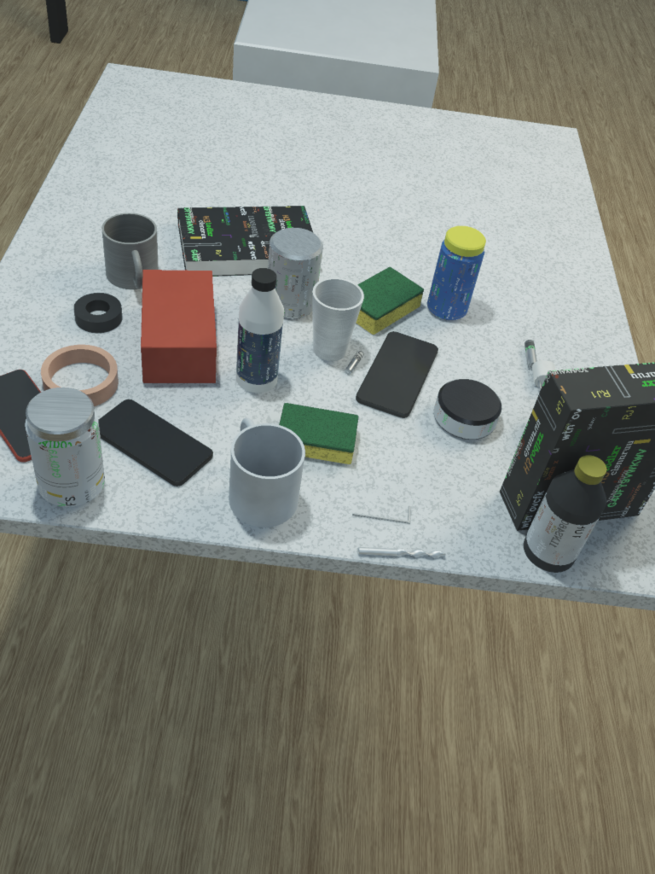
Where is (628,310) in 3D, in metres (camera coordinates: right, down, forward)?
(0.924, -0.389, 2.690)

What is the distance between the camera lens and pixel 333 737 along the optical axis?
5.456ft

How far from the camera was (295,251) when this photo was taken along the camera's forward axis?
1.188 m

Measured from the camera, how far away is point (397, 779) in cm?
162.2

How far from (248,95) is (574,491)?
1138 millimetres

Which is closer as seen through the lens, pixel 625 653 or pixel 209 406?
pixel 209 406

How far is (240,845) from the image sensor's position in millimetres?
1514

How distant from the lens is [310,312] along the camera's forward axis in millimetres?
1268

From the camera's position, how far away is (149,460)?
1.044 meters

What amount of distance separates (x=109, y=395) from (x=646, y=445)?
2.129ft

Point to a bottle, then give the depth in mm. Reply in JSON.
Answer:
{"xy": [566, 516], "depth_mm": 939}

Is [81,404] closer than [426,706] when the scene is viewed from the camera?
Yes

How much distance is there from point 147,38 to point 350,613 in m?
2.754

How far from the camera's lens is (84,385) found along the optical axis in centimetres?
112.7

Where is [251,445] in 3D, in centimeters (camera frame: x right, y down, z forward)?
(-8.8, 1.0, 101.3)

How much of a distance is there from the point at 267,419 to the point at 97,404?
21.4 centimetres

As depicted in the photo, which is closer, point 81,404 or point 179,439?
point 81,404

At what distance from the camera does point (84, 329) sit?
1194mm
